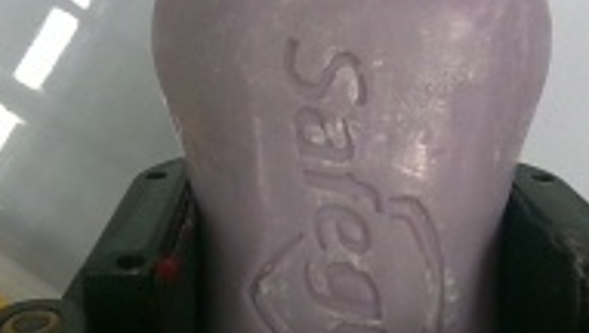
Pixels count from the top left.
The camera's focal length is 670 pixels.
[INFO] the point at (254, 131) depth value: 6.7 centimeters
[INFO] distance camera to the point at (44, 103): 16.4 centimeters
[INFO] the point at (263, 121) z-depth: 6.7 centimeters
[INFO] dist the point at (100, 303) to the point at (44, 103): 11.0 centimeters
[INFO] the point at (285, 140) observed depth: 6.7 centimeters
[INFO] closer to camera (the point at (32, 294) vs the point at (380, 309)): the point at (380, 309)
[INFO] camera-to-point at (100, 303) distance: 6.7 centimeters
